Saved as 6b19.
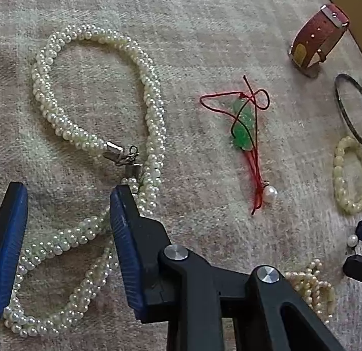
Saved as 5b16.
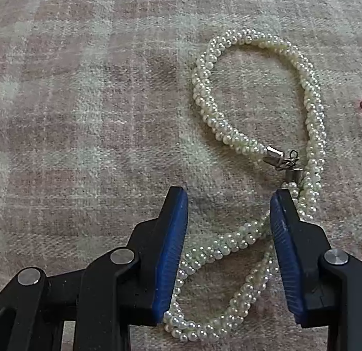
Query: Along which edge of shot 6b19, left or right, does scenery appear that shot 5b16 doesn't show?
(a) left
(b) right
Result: (b)
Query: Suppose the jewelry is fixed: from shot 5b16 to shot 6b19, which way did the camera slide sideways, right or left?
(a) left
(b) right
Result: (b)
